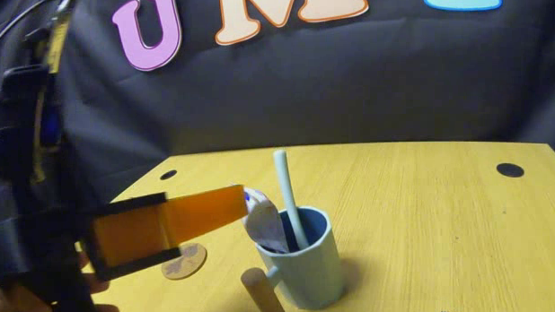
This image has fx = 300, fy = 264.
Give me the depth of the point at x=488, y=72. Report lengths in inches. Roughly is fine. Reply in plain English.
Estimated at 18 inches.

I need the depth offset of the point at x=202, y=125 relative to the point at x=450, y=61, please. Report lengths in inches. Roughly is fine. Reply in plain English.
The point at x=202, y=125 is farther by 12 inches.

Kindly provide the distance between the point at x=450, y=61 and the point at x=202, y=125. Report lengths in inches. Roughly is fine. Reply in plain English.
That's roughly 25 inches.

What's the distance between the point at x=137, y=82 and the point at x=376, y=33 (inches)? Roughly is fine. Reply in plain English.
~25 inches

